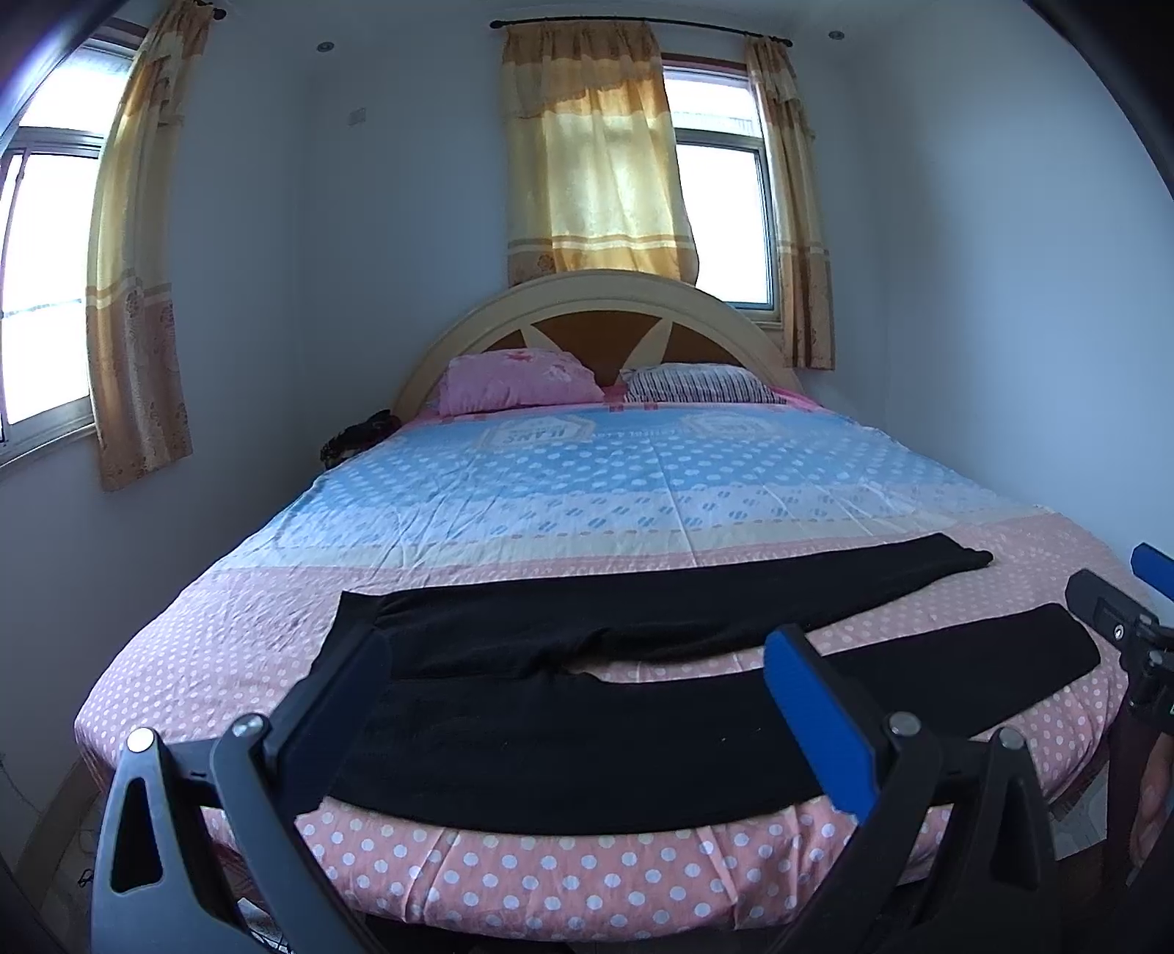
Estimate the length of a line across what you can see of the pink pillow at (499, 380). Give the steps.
Actual span ≈ 58.3 cm
Edge pixels: (439, 386), (591, 372)
Span in pixels = √((591 - 439)² + (386 - 372)²) = 153 px
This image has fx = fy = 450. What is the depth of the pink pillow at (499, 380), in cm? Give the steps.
Depth = focal length × actual span / span in pixels = 450 × 58.3 / 153 = 171.5 cm
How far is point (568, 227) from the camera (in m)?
1.76
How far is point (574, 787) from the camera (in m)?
0.27
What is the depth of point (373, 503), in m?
0.83
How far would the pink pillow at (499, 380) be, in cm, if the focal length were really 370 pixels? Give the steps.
Depth = focal length × actual span / span in pixels = 370 × 58.3 / 153 = 141.0 cm
